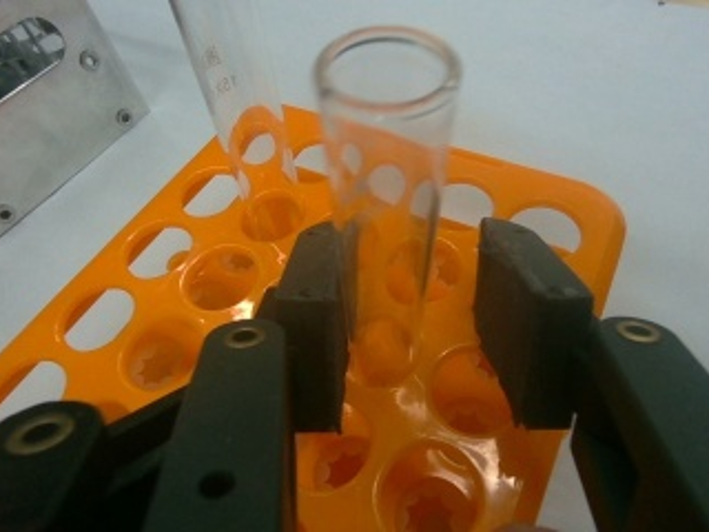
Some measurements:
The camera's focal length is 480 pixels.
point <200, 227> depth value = 13.3 centimeters
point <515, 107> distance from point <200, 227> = 15.4 centimeters
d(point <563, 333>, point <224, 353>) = 4.9 centimeters
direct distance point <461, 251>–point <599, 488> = 6.2 centimeters
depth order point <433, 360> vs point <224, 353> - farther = Point <433, 360>
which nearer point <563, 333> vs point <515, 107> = Point <563, 333>
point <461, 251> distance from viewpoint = 11.5 centimeters
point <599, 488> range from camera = 6.3 centimeters
